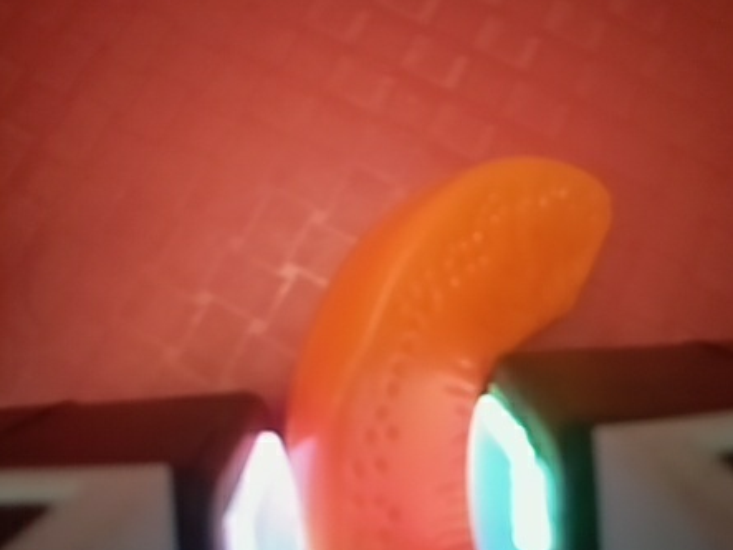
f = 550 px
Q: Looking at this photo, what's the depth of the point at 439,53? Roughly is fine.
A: 0.08 meters
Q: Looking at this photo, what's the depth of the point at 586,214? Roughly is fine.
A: 0.07 meters
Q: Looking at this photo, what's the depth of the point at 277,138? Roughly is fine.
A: 0.08 meters
